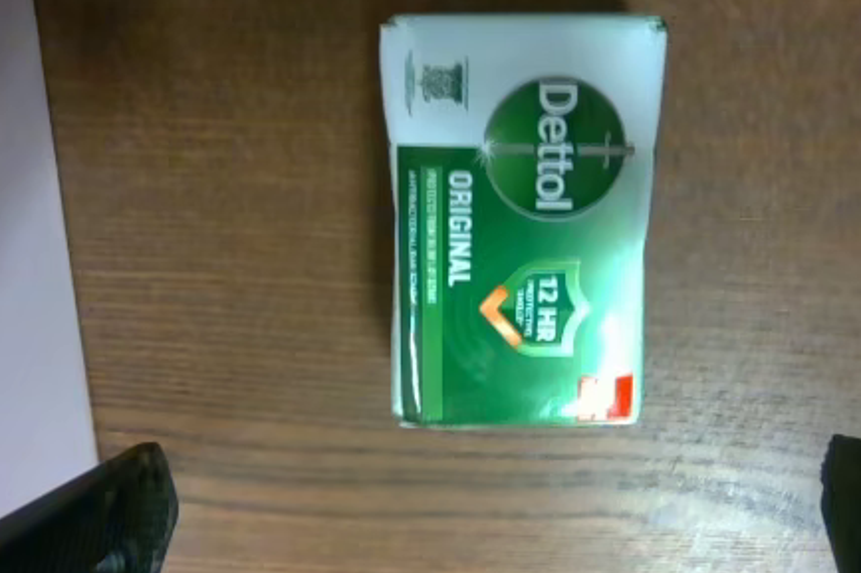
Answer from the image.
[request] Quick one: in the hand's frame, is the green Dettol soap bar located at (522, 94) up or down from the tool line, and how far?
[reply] 4.5 cm up
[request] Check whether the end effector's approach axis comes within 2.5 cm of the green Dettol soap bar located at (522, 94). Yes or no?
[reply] no
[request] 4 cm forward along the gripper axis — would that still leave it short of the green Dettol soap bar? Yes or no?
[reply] yes
